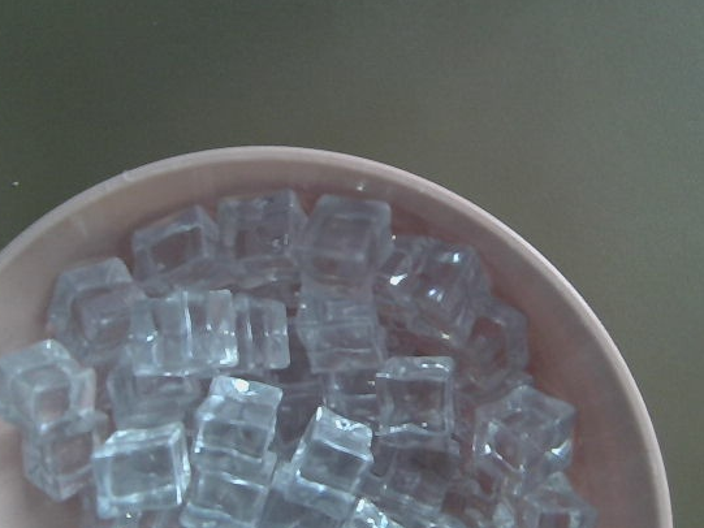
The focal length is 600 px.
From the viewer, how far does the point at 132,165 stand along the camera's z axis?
0.256m

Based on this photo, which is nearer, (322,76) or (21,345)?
(21,345)

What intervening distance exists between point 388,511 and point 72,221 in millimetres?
130

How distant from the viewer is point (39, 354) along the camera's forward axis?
6.90 inches

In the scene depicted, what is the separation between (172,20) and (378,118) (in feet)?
0.317

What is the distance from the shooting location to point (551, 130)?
0.244 meters

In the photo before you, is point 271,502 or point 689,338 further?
point 689,338

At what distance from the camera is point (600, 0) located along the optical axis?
244 mm

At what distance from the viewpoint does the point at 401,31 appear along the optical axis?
0.817 ft

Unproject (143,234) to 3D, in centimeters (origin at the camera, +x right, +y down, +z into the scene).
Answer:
(-6.1, -0.9, 17.6)

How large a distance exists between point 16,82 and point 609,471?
270 millimetres

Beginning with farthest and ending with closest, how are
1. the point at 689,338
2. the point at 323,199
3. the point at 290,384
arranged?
1. the point at 689,338
2. the point at 290,384
3. the point at 323,199

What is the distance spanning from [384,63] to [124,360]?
15.4 cm

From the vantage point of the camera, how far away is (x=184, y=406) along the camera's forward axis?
0.187m

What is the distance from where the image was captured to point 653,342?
0.787 feet

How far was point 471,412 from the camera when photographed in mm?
187

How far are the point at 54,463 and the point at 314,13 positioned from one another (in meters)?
0.194

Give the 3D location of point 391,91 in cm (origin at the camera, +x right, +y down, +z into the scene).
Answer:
(1.6, -7.1, 24.9)

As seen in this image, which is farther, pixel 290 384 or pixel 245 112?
pixel 245 112

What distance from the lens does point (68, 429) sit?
0.180 m

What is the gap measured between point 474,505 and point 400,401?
42 mm

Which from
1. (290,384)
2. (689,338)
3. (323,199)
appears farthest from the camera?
(689,338)

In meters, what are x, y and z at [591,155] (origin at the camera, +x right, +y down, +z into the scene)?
(0.097, -0.044, 0.243)
